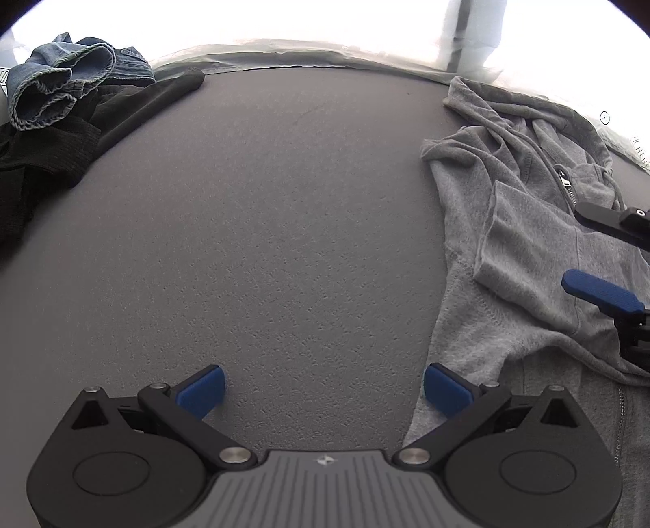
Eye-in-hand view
proximity winner pixel column 232, row 109 vs the grey desk at column 284, row 223 - the grey desk at column 284, row 223
proximity winner pixel column 471, row 105 vs pixel column 285, row 410 - pixel column 285, row 410
proximity winner pixel column 362, row 485 vs pixel column 87, row 259 - pixel column 362, row 485
pixel column 553, row 240 distance to camera - 164 mm
the grey desk at column 284, row 223 / pixel column 362, row 485 distance - 173 mm
estimated 3D distance, pixel column 285, row 410 to pixel column 553, row 240 - 204 mm
